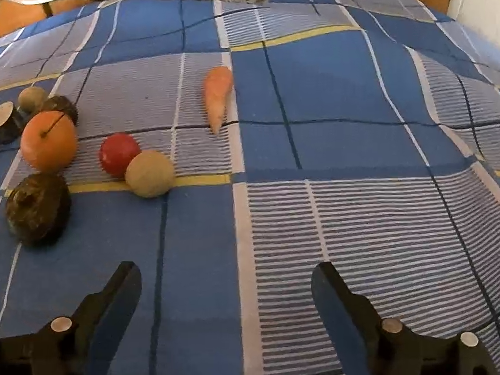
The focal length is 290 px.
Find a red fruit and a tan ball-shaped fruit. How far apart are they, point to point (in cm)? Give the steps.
Red fruit: at (119, 148), depth ≈ 16.0 cm
Tan ball-shaped fruit: at (151, 176), depth ≈ 15.1 cm
Difference in the image plane ≈ 2.7 cm
Depth difference = 16.0 - 15.1 = 0.9 cm
Straight-line distance = √(difference in the image plane² + depth difference²) = √(2.7² + 0.9²) = 2.8 cm
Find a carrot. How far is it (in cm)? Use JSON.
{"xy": [217, 86], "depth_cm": 20.1}
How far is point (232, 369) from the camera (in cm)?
10.3
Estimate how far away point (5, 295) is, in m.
0.12
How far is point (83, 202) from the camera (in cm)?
16.2
